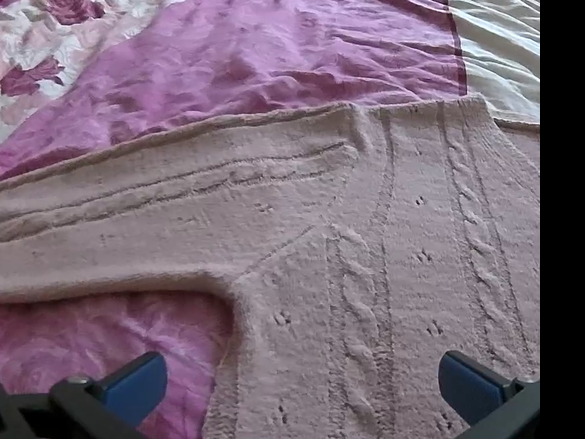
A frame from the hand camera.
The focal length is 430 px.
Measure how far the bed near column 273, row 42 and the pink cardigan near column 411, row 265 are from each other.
334 millimeters

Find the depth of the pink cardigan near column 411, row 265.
226 millimeters

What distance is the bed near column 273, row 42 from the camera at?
458 millimeters

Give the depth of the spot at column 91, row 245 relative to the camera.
241 millimeters

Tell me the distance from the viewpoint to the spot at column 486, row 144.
307 millimeters

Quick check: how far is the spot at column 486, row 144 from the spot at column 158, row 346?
283 millimeters

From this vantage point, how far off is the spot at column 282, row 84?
372 millimeters

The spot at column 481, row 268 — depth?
222 millimeters

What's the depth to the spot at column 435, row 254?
230 millimeters

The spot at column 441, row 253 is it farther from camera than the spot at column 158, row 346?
yes

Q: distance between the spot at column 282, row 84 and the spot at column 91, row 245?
223 millimeters

